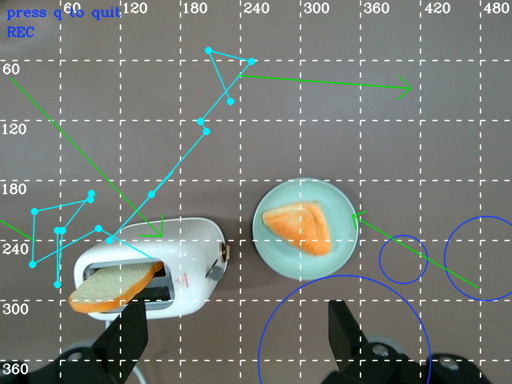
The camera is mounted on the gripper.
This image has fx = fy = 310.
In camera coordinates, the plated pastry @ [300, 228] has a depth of 22.1 inches.
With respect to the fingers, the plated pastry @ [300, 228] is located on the right.
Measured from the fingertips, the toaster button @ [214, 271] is 13.5 inches away.
